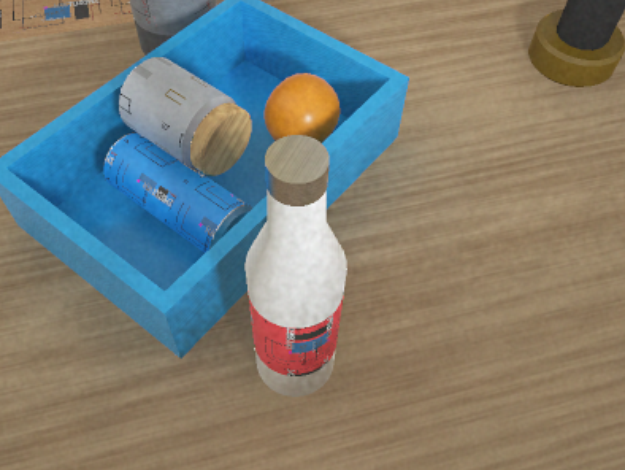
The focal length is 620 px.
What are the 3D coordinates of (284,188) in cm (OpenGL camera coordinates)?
(-1.3, 2.1, -28.6)

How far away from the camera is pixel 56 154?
0.52m

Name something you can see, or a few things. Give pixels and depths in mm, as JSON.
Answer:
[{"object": "bottle", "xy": [295, 272], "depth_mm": 334}, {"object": "can", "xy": [172, 191], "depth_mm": 503}, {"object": "jar", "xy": [184, 116], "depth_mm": 489}]

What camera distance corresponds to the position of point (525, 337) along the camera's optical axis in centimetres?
49.6

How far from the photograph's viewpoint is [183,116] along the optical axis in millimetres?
489

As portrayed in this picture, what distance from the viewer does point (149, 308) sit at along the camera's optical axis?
1.422 feet

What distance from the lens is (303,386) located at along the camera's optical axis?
1.470ft

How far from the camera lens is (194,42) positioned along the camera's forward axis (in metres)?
0.59

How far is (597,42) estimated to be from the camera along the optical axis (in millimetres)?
635

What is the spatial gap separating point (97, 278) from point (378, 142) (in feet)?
0.90

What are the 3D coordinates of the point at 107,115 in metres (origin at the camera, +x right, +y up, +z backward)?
(-0.180, 0.105, -0.544)

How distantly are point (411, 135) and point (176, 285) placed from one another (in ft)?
0.98

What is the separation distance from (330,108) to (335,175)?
0.06m

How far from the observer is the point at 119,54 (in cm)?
67.5
